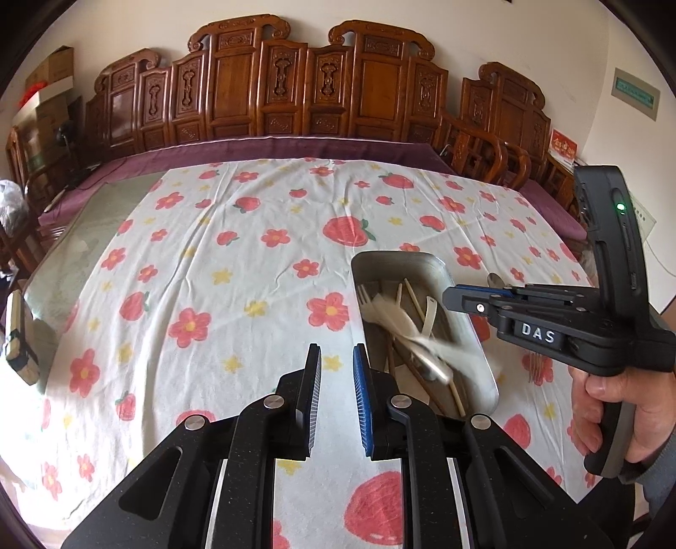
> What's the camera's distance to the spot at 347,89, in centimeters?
95.5 cm.
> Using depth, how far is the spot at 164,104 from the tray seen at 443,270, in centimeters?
147.7 cm.
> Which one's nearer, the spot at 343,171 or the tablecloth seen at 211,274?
The tablecloth seen at 211,274.
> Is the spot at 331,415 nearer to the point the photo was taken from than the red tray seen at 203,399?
Not found.
